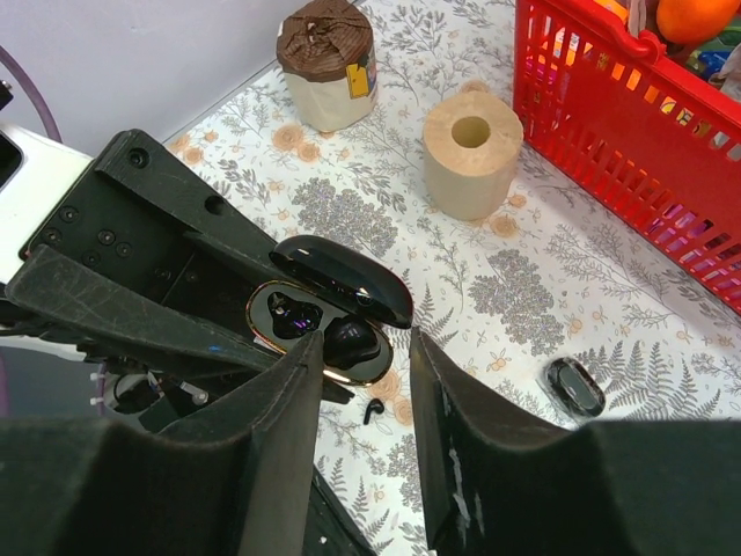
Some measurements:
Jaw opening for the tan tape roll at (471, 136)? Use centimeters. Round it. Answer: 10 cm
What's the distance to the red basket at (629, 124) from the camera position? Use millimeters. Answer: 409 mm
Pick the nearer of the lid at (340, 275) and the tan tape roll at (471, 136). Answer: the lid
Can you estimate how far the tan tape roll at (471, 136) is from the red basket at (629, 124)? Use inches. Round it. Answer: 6 in
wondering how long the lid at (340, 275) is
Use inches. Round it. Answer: 2 in
